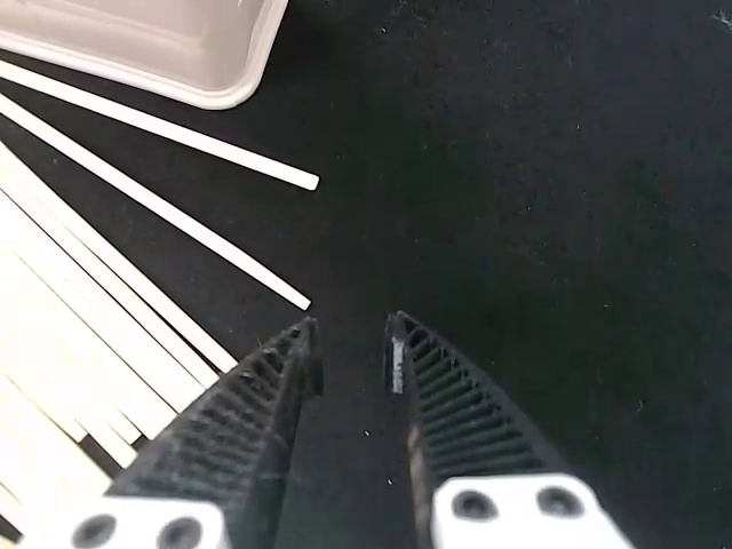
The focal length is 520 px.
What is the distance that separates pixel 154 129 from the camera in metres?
0.20

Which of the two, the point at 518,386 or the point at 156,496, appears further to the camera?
the point at 518,386

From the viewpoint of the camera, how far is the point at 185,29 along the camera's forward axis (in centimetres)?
16.2

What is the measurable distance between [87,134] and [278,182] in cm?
7.2

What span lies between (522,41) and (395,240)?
0.348 feet

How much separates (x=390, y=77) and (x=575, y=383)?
139 millimetres

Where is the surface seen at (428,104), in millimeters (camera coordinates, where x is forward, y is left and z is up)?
(212, -28, 67)

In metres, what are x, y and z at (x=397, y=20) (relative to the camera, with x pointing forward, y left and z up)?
(0.219, -0.016, 0.104)

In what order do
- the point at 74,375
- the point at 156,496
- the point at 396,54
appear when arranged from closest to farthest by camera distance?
the point at 156,496 < the point at 74,375 < the point at 396,54

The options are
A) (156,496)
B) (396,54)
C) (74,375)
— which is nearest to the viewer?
(156,496)

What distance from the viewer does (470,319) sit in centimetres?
19.4

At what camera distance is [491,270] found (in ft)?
0.65

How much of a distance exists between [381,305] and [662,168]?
0.434 ft

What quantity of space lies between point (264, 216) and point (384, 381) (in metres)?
0.07

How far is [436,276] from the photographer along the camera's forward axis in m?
0.20

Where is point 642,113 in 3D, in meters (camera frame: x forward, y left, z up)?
(0.221, -0.120, 0.065)

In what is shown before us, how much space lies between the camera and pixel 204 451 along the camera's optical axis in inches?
3.57

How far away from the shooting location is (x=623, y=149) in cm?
21.7

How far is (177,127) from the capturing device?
19.7 centimetres

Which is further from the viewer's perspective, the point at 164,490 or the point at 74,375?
the point at 74,375

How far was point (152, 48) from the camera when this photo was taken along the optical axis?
176 millimetres

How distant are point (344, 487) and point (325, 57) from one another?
164 millimetres

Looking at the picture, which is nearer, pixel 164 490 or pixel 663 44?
pixel 164 490
